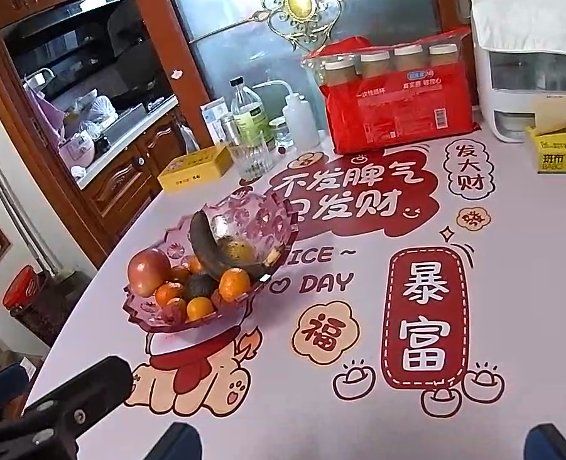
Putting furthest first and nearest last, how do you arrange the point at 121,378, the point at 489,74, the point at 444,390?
1. the point at 489,74
2. the point at 444,390
3. the point at 121,378

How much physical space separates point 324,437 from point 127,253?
0.624 meters

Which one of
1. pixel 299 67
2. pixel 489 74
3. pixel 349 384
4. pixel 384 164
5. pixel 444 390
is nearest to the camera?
pixel 444 390

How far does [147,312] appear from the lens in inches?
20.09

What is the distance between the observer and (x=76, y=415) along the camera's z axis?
0.107 m

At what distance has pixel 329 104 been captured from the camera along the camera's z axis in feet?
2.379

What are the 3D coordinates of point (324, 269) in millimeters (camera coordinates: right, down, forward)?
(56, 53, 518)

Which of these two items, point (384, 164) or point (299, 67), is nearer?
point (384, 164)

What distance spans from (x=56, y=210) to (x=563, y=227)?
1652 millimetres

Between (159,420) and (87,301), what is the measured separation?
40.0cm

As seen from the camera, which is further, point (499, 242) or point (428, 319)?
point (499, 242)

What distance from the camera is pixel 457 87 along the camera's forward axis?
0.657 m

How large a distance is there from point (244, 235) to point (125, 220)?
1354mm

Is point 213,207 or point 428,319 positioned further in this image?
point 213,207

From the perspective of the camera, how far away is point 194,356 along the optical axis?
47.7cm

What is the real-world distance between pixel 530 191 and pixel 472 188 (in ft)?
0.309

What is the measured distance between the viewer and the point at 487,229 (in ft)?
1.547

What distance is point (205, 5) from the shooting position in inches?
33.22

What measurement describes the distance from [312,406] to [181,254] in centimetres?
35.6

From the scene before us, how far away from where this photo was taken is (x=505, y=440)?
254 millimetres

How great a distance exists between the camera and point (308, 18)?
805 millimetres

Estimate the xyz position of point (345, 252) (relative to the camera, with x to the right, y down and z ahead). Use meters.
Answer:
(0.088, 0.031, 0.532)

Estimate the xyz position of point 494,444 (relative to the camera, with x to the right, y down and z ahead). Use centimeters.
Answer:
(17.9, 18.1, 25.6)
